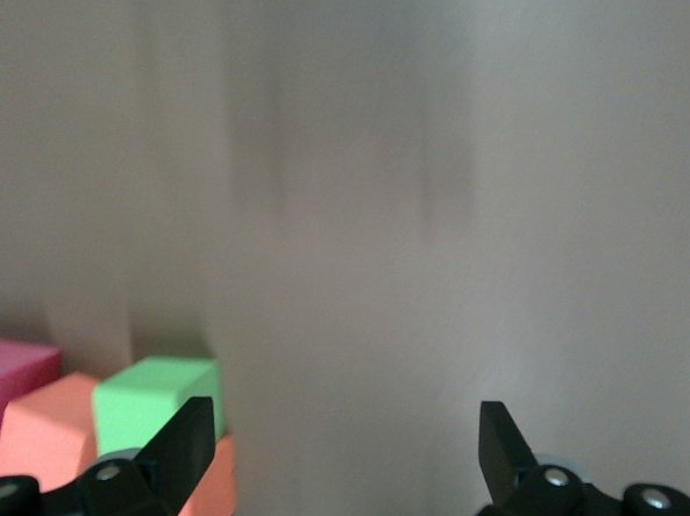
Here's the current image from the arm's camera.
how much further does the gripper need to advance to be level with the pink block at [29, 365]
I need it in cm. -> Around 17.2 centimetres to go.
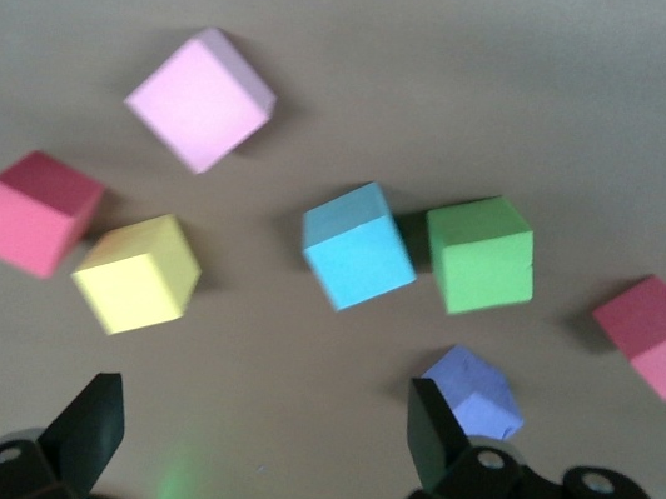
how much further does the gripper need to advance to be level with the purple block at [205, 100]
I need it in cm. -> Around 14.1 centimetres to go.
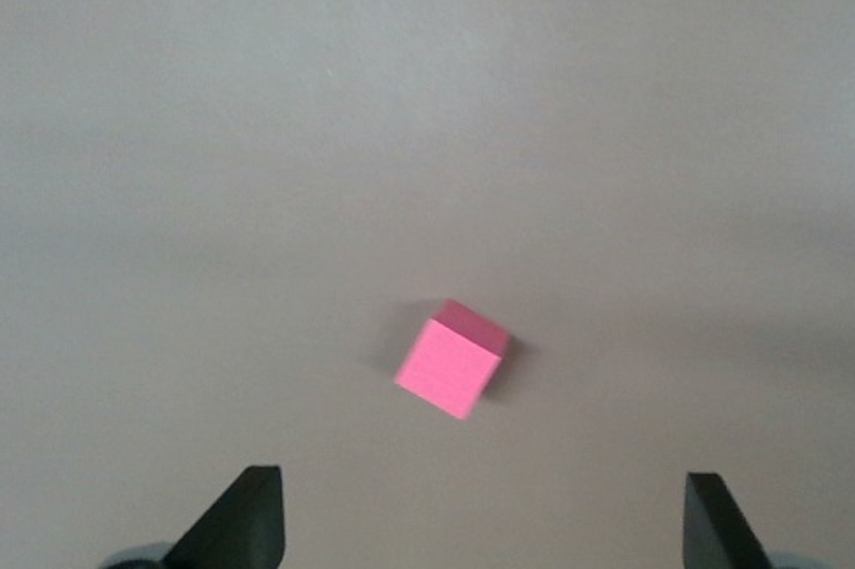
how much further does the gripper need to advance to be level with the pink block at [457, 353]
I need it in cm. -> Around 34.7 centimetres to go.
